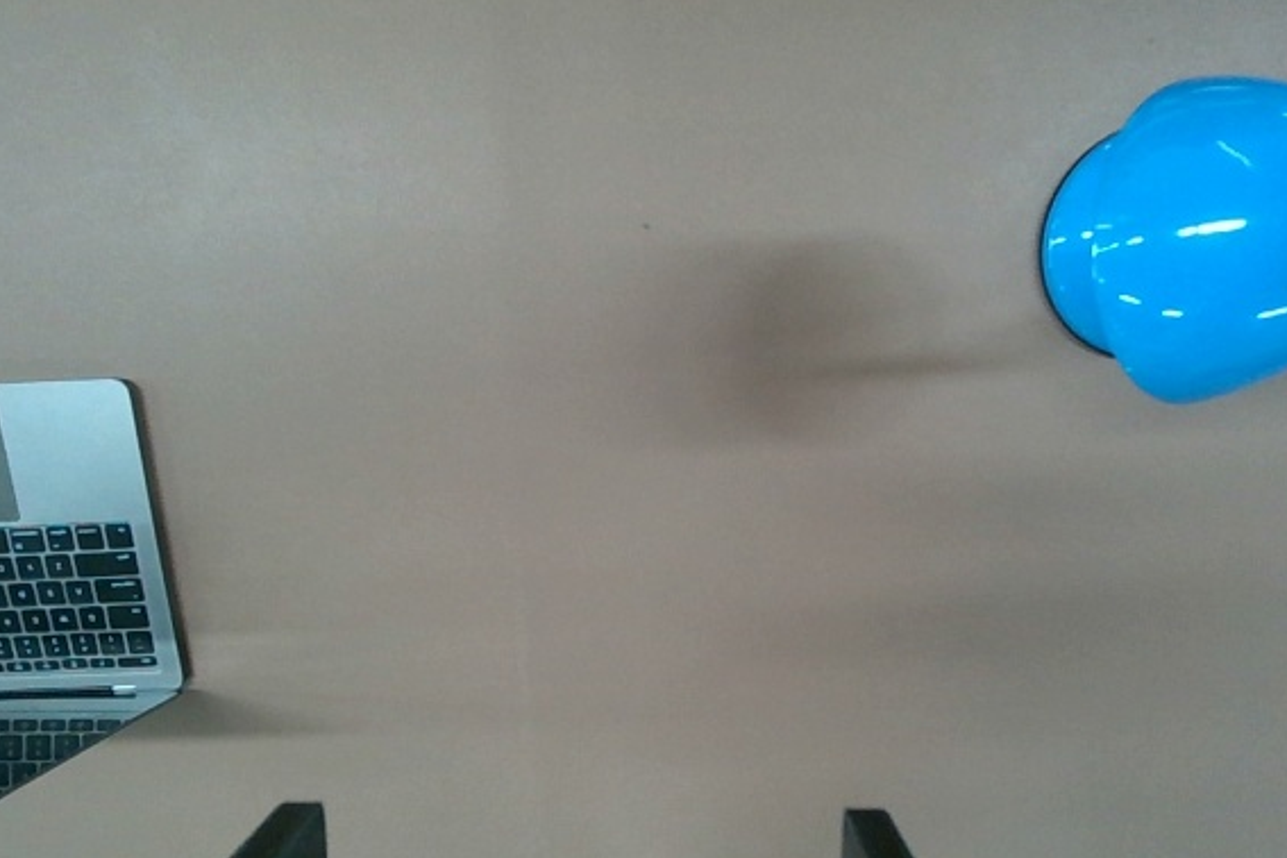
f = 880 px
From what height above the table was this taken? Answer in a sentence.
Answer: The lens's height over the table is 55.6cm.
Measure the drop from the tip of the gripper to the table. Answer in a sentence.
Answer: The fingertips are 41.0cm off the table.
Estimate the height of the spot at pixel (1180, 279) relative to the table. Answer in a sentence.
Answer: Measured up from the table, the spot at pixel (1180, 279) is at 24.2cm.
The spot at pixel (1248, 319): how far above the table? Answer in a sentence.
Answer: Measured up from the table, the spot at pixel (1248, 319) is at 25.1cm.
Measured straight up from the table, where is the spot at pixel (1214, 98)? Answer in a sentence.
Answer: Measured up from the table, the spot at pixel (1214, 98) is at 23.8cm.
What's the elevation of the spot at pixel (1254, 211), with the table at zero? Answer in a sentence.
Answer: Relative to the table, the height of the spot at pixel (1254, 211) is 25.7cm.
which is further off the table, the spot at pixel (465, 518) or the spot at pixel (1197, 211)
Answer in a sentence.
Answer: The one that's higher is the spot at pixel (1197, 211).
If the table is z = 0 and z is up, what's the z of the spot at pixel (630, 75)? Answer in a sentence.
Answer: Measured up from the table, the spot at pixel (630, 75) is at 0.0cm.
